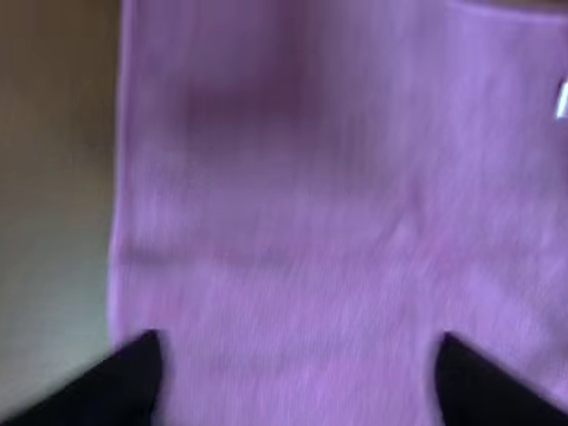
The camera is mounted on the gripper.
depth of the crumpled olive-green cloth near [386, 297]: Not in frame.
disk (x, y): Not in this picture.
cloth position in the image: [363, 213]
